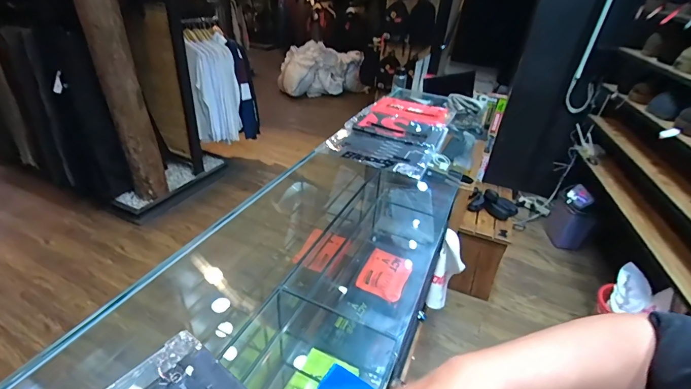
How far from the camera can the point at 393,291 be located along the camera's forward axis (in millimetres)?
1597

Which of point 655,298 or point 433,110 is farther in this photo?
point 655,298

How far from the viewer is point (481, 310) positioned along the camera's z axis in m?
2.176

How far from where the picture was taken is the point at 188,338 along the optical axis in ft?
1.491

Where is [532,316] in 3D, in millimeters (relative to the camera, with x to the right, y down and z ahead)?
(1182, 766, 2191)

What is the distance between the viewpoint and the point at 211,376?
1.364ft

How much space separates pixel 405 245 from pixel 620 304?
121.5cm

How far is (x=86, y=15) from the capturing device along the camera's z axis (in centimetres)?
206.2

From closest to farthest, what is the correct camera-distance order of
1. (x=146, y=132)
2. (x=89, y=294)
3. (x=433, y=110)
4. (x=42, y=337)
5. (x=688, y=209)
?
(x=433, y=110)
(x=688, y=209)
(x=42, y=337)
(x=89, y=294)
(x=146, y=132)

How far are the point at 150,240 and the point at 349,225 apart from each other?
4.946 ft

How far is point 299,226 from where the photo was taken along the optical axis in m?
2.511

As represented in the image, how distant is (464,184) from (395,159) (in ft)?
3.204

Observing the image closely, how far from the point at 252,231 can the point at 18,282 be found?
1388mm

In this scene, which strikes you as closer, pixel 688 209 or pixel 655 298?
pixel 688 209

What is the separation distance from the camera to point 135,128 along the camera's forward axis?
2419 millimetres

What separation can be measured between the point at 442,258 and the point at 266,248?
1.345m

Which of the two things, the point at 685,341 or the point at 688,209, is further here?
the point at 688,209

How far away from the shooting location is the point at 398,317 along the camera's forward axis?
1.658 metres

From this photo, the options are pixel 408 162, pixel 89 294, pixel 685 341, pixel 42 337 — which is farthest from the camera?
pixel 89 294

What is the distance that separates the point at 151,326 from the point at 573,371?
189.9 centimetres

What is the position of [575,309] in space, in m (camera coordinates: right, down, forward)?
(1.521, 0.758, 2.302)

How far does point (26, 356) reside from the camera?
171.5 cm

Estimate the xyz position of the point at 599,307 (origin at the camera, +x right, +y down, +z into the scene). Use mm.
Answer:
(1367, 607, 1867)
